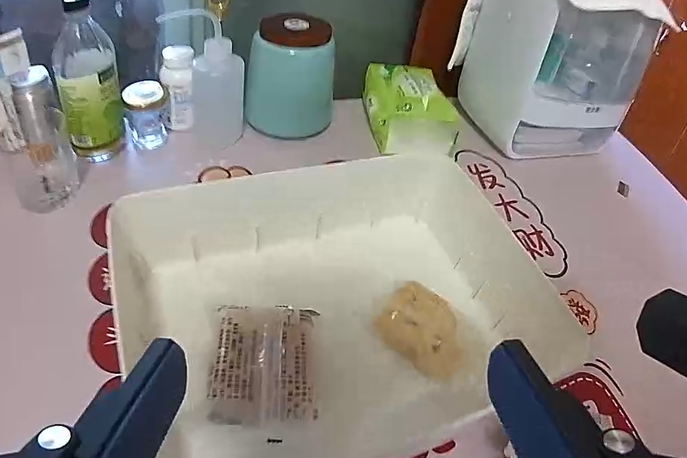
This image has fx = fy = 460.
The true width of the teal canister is 10.2cm.
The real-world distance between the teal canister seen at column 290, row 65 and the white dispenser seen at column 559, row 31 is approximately 32.5cm.
